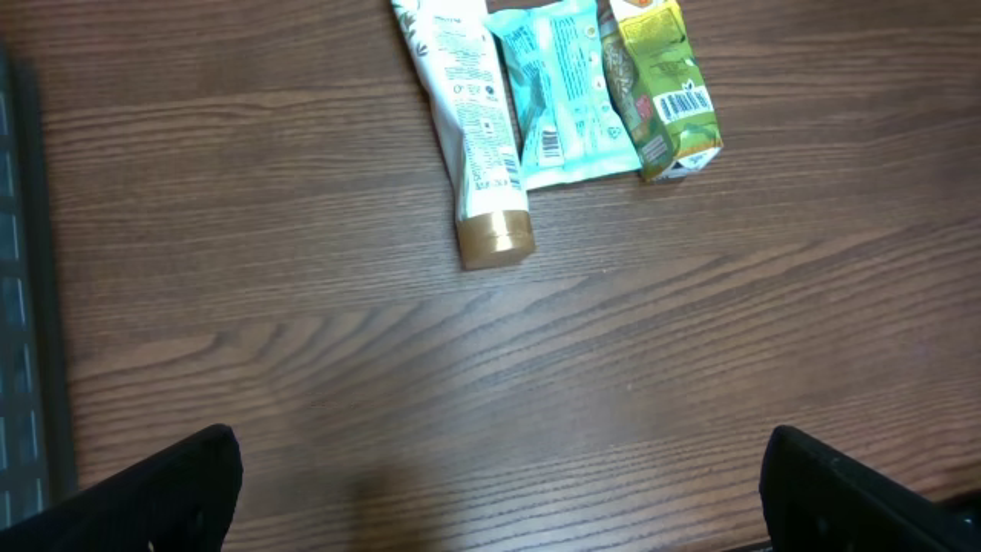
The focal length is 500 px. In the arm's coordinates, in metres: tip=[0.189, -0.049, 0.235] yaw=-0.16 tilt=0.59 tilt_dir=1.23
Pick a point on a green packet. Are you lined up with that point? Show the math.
Green packet: at (659, 91)
Spot straight below the gripper: (447, 369)
Error right in the picture ≈ 0.130 m
Error up in the picture ≈ 0.180 m
Picture right, in the arm's axes = (cos(yaw), sin(yaw)) = (cos(-0.16), sin(-0.16)) = (0.987, -0.159)
Picture up, in the arm's axes = (-sin(yaw), cos(yaw)) = (0.159, 0.987)
Move = error right × picture right + error up × picture up = 0.130 × (0.987, -0.159) + 0.180 × (0.159, 0.987) = (0.157, 0.157) m
New position = tip + move = (0.189, -0.049) + (0.157, 0.157) = (0.346, 0.108) m
Length of the move = √(0.157² + 0.157²) = 0.222 m
Lined up (within 0.02 m)? 0.222 ≥ 0.02, so no
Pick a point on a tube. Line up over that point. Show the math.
Tube: at (437, 36)
Spot straight below the gripper: (447, 369)
Error right in the picture ≈ -0.013 m
Error up in the picture ≈ 0.219 m
Picture right, in the arm's axes = (cos(yaw), sin(yaw)) = (cos(-0.16), sin(-0.16)) = (0.987, -0.159)
Picture up, in the arm's axes = (-sin(yaw), cos(yaw)) = (0.159, 0.987)
Move = error right × picture right + error up × picture up = -0.013 × (0.987, -0.159) + 0.219 × (0.159, 0.987) = (0.022, 0.218) m
New position = tip + move = (0.189, -0.049) + (0.022, 0.218) = (0.211, 0.169) m
Length of the move = √(0.022² + 0.218²) = 0.219 m
Lined up to begin with (within 0.02 m)? 0.219 ≥ 0.02, so no
